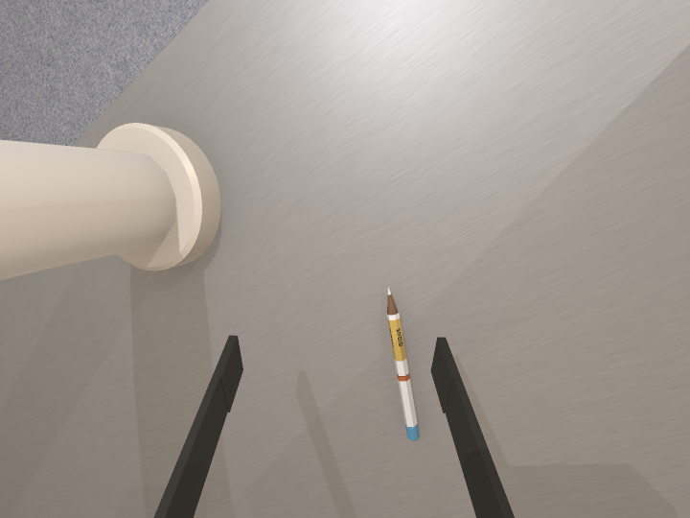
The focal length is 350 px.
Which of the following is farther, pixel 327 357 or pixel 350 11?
pixel 327 357

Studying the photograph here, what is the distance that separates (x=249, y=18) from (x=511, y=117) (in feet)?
0.482

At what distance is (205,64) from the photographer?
203 mm

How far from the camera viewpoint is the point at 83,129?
1247mm

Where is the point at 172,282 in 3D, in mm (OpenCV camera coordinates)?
(-120, 16, 243)

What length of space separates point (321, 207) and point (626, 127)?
0.144 meters

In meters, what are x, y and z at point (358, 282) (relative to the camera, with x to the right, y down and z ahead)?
(0.008, 0.013, 0.200)

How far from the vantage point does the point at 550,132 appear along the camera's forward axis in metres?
0.157

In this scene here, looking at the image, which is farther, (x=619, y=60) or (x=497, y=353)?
(x=497, y=353)

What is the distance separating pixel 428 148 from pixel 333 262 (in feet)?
0.264

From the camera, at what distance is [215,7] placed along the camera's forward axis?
194mm

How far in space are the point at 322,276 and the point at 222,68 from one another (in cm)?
13.3

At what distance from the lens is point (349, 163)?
0.188 m

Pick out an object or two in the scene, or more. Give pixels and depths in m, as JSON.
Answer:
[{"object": "pencil", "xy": [402, 368], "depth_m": 0.195}]

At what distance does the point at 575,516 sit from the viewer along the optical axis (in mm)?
187

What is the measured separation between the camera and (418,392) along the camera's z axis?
0.202 meters

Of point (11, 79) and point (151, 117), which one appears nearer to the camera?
point (151, 117)

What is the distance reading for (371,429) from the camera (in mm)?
216
